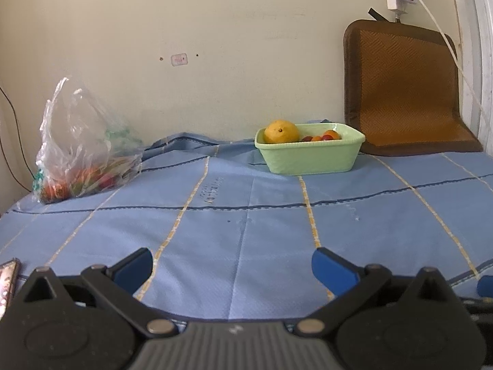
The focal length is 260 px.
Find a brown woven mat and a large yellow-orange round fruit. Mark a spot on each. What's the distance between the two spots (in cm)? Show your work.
Brown woven mat: at (407, 90), depth ≈ 45.4 cm
Large yellow-orange round fruit: at (281, 131), depth ≈ 44.0 cm
Offset across the image ≈ 33.7 cm
Depth offset = 45.4 − 44.0 = 1.4 cm
Total distance = √(offset across the image² + depth offset²) = √(33.7² + 1.4²) = 33.7 cm
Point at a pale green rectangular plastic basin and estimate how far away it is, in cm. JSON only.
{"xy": [311, 155], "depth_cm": 35.0}
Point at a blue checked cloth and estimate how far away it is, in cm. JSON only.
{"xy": [246, 230], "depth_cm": 26.8}
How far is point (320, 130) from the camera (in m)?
0.481
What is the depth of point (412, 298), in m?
0.060
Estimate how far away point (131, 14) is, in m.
0.416
